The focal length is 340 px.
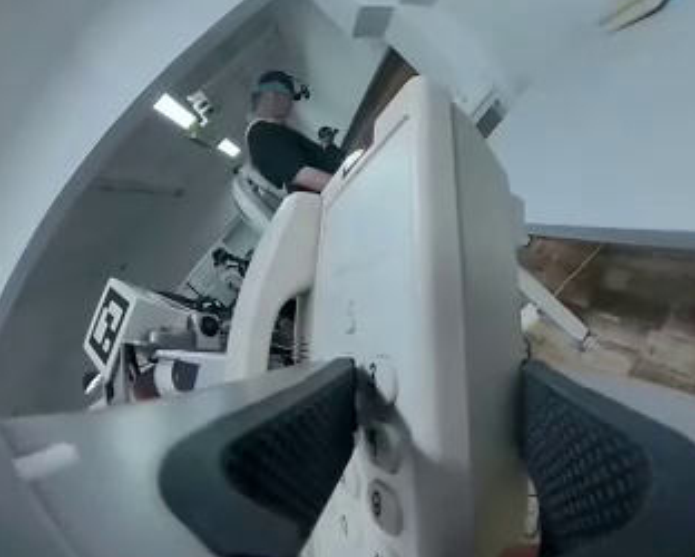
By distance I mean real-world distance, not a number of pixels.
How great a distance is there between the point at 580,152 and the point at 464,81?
5.232 feet

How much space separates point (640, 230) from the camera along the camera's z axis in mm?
266

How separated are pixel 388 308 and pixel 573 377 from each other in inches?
2.20

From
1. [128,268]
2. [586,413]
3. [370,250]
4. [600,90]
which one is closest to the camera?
[586,413]

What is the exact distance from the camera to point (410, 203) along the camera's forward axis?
95 mm

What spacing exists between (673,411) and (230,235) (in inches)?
264.78

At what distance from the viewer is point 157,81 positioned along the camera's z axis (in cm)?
165.6

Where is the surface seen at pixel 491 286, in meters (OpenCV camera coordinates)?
(0.042, 0.003, 0.095)

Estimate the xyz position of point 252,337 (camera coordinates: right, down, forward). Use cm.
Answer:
(-4.3, 2.7, 15.9)

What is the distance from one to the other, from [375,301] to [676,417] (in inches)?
3.39

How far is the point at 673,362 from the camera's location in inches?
26.89

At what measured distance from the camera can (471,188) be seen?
0.308 feet

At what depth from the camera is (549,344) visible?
1.17 meters

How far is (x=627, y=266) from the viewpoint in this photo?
0.99 meters

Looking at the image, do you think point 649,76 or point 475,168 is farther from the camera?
point 649,76

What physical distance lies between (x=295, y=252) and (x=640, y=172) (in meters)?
0.41

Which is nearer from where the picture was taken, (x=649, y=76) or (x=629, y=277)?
(x=649, y=76)

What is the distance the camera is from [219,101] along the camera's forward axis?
4005 mm

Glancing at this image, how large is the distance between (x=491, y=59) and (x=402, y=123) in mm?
2053

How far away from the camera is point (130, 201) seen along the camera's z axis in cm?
561.5

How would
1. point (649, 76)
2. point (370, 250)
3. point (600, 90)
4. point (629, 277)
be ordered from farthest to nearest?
point (629, 277)
point (600, 90)
point (649, 76)
point (370, 250)

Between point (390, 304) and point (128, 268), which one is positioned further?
point (128, 268)

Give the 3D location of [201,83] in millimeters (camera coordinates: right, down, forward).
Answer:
(-1773, -2099, 3455)
